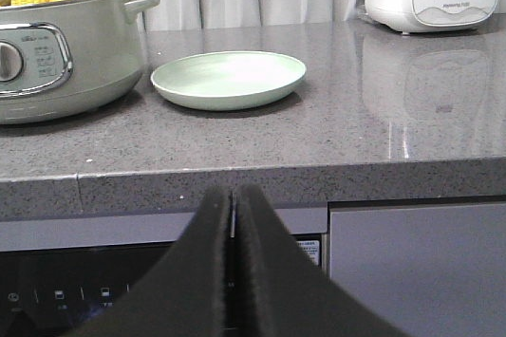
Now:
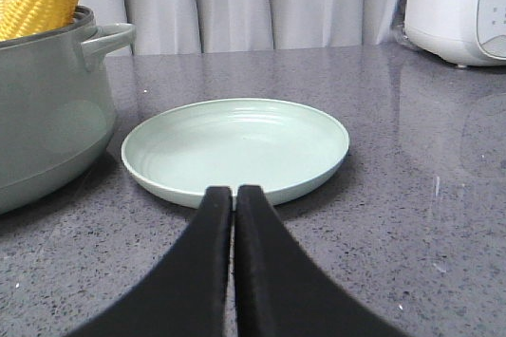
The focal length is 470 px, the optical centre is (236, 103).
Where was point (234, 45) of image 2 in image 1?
[228, 22]
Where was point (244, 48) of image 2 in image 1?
[236, 25]
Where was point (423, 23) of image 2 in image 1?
[376, 0]
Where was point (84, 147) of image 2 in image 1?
[126, 74]
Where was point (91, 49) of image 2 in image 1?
[131, 8]
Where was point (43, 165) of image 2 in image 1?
[103, 81]
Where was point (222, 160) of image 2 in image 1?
[220, 88]
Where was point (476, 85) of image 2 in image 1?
[412, 45]
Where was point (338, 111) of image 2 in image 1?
[306, 62]
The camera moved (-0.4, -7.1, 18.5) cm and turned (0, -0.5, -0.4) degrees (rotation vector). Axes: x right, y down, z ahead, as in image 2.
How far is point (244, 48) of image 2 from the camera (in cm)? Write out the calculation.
Same point in image 1: (236, 25)
Lens distortion: small
Corrected for the turn = (236, 25) rotated by (0, 0.5, 0.4) degrees = (241, 25)
Disparity in y = 25 - 48 = -23 px
Pixels from centre = 25 - 103 = -78 px
Depth = (focal length * move down - pixels from centre * move ahead) / disparity = (470 * (-7.1) - (-78) * 18.5) / (-23) = (-3337 - (-1443)) / (-23) = -1894 / (-23) = 82.3 cm
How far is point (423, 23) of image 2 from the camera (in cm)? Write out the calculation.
Same point in image 1: (376, 0)
Lens distortion: small
Corrected for the turn = (376, 0) rotated by (0, 0.5, 0.4) degrees = (381, 1)
Disparity in x = 381 - 423 = -42 px
Pixels from centre = 381 - 236 = 145 px
Depth = (focal length * move right - pixels from centre * move ahead) / disparity = (470 * (-0.4) - 145 * 18.5) / (-42) = (-188 - 2682.5) / (-42) = -2870.5 / (-42) = 68.3 cm
